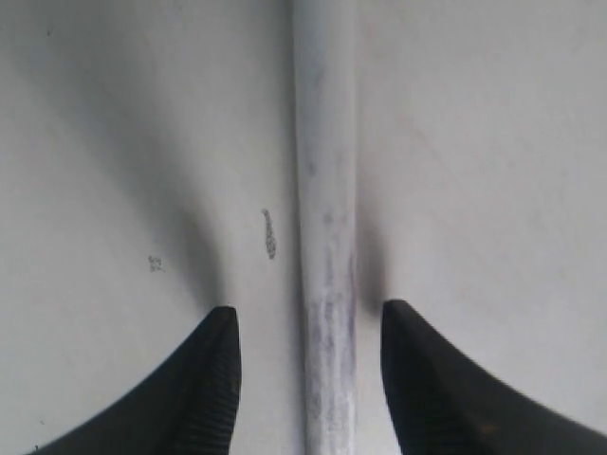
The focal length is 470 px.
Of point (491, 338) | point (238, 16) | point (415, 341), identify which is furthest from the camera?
point (491, 338)

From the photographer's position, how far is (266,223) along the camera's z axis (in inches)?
5.00

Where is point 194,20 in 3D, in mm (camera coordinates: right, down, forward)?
(-26, -46, 114)

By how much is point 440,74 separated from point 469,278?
5.6 cm

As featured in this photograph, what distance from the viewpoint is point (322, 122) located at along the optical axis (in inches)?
4.70

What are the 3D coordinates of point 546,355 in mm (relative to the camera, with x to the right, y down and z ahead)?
(70, 42, 136)

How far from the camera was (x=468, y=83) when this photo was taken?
11.7 cm

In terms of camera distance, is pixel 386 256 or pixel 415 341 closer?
pixel 415 341

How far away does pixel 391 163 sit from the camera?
4.82 inches

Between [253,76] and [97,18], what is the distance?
4.0 cm

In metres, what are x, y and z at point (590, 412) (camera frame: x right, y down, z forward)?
(0.086, 0.061, 0.141)

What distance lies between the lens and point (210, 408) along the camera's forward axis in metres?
0.089

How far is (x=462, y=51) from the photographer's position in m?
0.115

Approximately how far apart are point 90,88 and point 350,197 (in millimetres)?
72

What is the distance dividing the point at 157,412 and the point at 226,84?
77 millimetres

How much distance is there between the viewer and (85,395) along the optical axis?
14.2cm

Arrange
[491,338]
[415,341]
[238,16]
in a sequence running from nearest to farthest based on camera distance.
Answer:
[415,341], [238,16], [491,338]

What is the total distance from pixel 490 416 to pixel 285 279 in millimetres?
71

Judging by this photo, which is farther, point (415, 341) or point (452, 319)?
point (452, 319)

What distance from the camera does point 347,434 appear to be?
0.143m

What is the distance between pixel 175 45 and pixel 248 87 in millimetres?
20

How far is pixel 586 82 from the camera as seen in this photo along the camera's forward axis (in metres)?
0.116

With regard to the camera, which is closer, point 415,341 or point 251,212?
point 415,341
